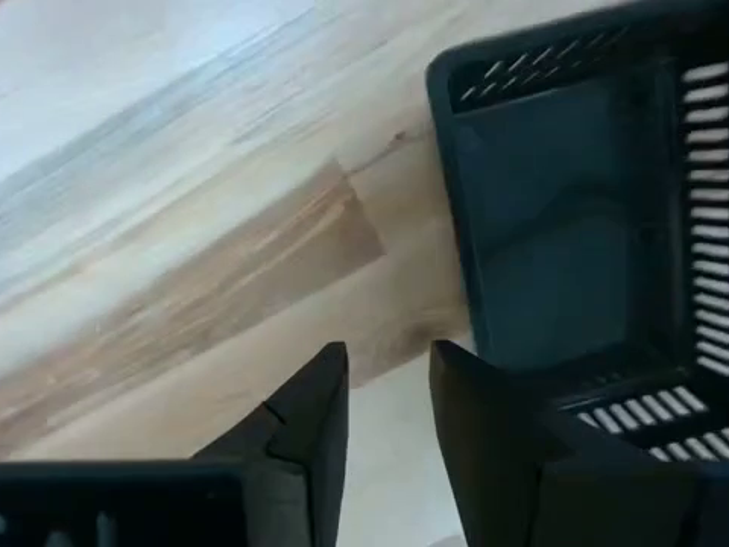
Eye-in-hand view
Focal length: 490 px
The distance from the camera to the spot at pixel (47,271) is 0.174 m.
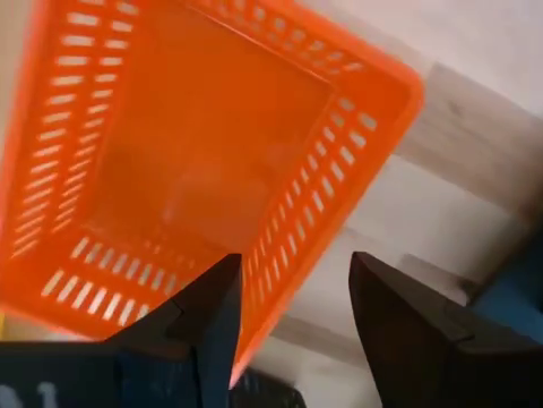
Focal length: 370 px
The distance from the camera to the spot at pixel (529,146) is 0.178 m.
